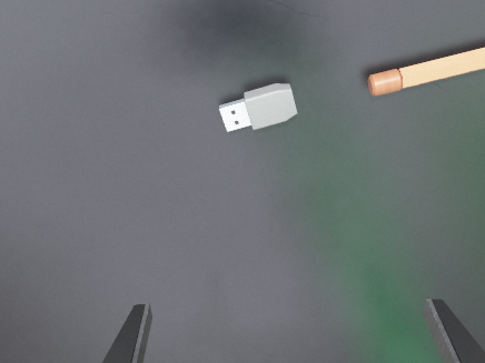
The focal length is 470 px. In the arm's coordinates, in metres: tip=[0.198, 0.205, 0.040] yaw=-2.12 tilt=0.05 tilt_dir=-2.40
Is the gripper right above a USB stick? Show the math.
USB stick: pixel (259, 108)
Going straight down, the gripper lands at: (259, 133)
Error right in the image ~ -0.002 m
Error up in the image ~ 0.018 m
Image right, in the arm's axes = (cos(yaw), sin(yaw)) = (cos(-2.12), sin(-2.12)) = (-0.522, -0.853)
Image up, in the arm's axes = (-sin(yaw), cos(yaw)) = (0.853, -0.522)
Move = error right * image right + error up * image up = -0.002 * (-0.522, -0.853) + 0.018 * (0.853, -0.522) = (0.016, -0.008) m
Goal = tip + move = (0.198, 0.205) + (0.016, -0.008) = (0.214, 0.197) m
Distance to move = sqrt(0.016**2 + (-0.008)**2) = 0.018 m
Lined up (within 0.02 m)? 0.018 < 0.02, so yes
